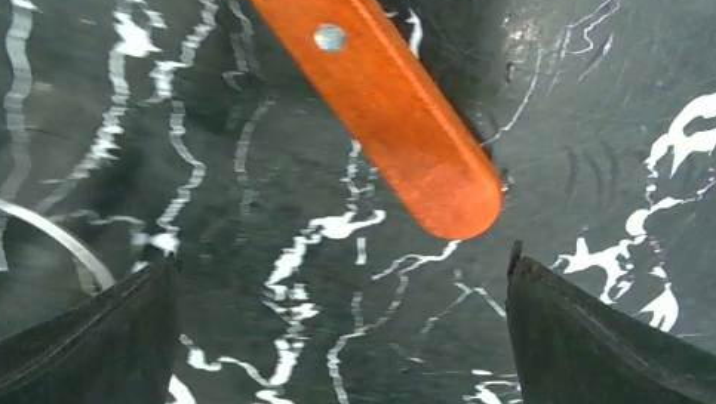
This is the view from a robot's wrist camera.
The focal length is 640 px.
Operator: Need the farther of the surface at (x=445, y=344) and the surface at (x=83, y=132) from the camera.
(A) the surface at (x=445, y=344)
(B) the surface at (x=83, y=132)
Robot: A
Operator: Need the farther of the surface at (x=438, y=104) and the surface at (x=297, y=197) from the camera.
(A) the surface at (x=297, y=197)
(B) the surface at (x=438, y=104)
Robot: A
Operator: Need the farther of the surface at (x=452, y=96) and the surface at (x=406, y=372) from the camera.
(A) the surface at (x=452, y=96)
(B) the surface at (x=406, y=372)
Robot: B
